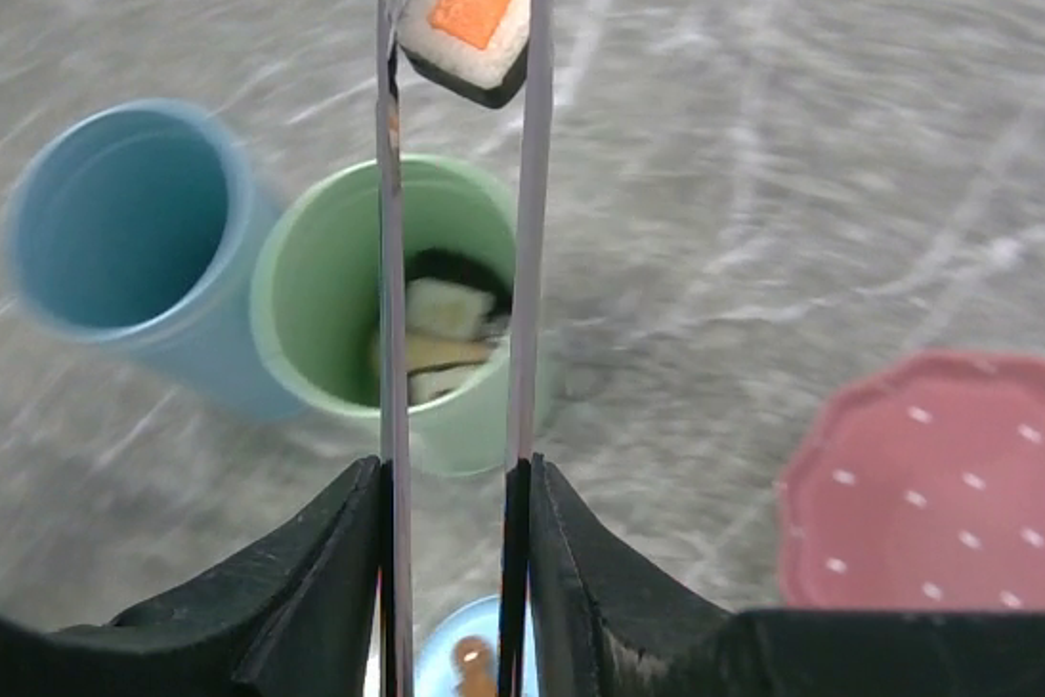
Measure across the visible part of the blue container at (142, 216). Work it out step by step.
Physical span ≈ 10.1 cm
Edges: (131, 361), (228, 135)
Span in pixels = √((228 − 131)² + (361 − 135)²) = 246 px
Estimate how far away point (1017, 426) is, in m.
0.374
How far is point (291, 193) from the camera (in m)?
0.474
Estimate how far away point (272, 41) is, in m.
0.506
